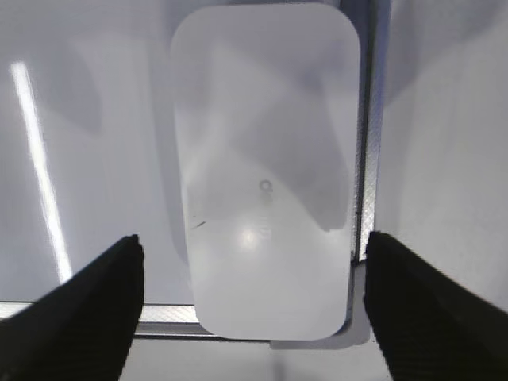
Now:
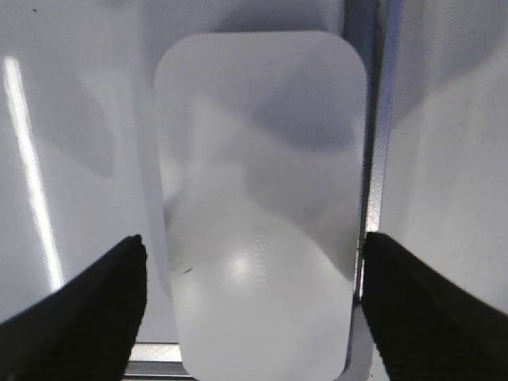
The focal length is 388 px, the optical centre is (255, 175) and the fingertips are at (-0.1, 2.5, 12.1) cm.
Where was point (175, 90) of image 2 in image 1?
[189, 57]
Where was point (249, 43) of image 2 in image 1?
[256, 13]
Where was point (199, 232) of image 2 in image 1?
[211, 188]
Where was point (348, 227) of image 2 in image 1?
[343, 196]
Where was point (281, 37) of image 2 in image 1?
[284, 8]
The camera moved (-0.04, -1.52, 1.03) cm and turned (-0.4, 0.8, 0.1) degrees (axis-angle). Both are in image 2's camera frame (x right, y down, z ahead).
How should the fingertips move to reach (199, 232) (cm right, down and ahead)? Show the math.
In image 1: (211, 188)
Lens distortion: small
Corrected for the turn = (211, 188) rotated by (0.4, -0.8, -0.1) degrees = (206, 185)
Parallax in y = 185 − 232 = -47 px
Pixels from centre = 185 − 175 = 10 px
Depth = (focal length × move down − pixels from centre × move ahead) ÷ parallax = (388 × (-1.52) − 10 × 1.03) ÷ (-47) = (-589.76 − 10.3) ÷ (-47) = -600.06 ÷ (-47) = 12.8 cm
Right of the camera = (x − centre x) × depth ÷ focal length = (199 − 255) × 12.8 ÷ 388 = -1.8 cm
Down from the camera = (y − centre y) × depth ÷ focal length = (232 − 175) × 12.8 ÷ 388 = 1.9 cm
From the fingertips = (right, down, depth) − fingertips = (-1.8, 1.9, 12.8) − (-0.1, 2.5, 12.1) = (-1.7, -0.6, 0.7) cm
Would the fingertips close on that exact spot? maybe
